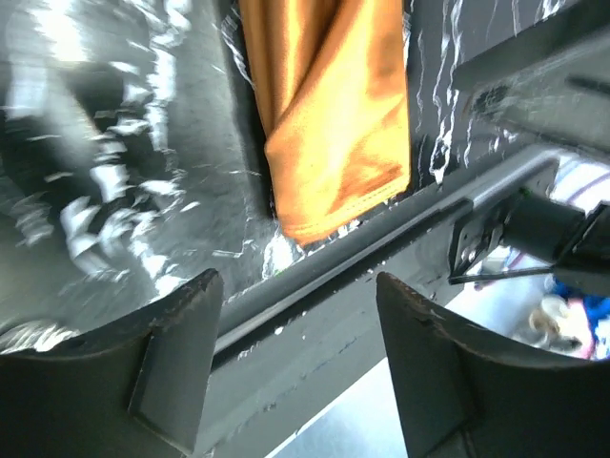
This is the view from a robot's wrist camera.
The surface at (x=381, y=198) has a depth from the camera of twenty-one centimetres.
The surface at (x=181, y=138) appears at a camera distance of fifteen centimetres.
In the depth comparison of the surface at (x=143, y=414) and the surface at (x=123, y=269), the closer one is the surface at (x=143, y=414).
The estimated depth of the surface at (x=381, y=311) from the camera is fourteen centimetres.
Given the surface at (x=18, y=114) and the surface at (x=202, y=25), the farther one from the lens is the surface at (x=202, y=25).
The distance from the surface at (x=18, y=114) to the surface at (x=181, y=138) is five centimetres.
The vector from the surface at (x=381, y=198) to the surface at (x=381, y=311) has a length of eight centimetres.
